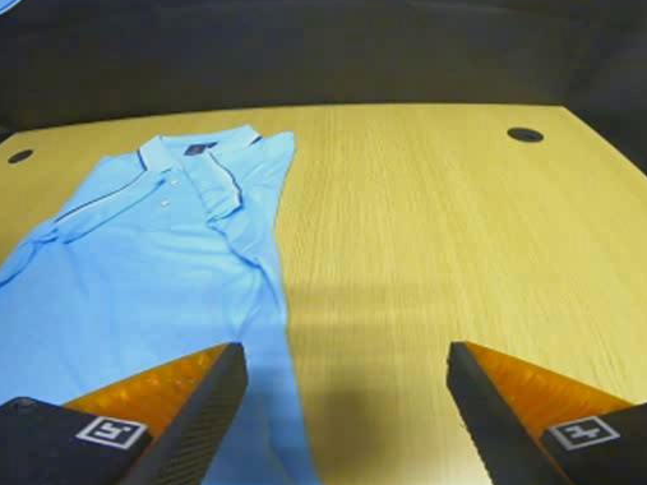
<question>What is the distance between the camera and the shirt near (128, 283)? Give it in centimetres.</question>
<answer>36.1 centimetres.</answer>
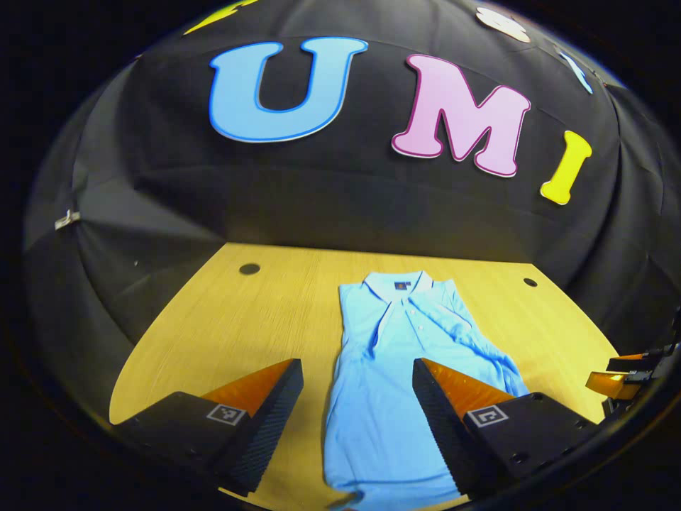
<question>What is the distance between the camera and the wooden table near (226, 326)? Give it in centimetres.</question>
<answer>36.1 centimetres.</answer>
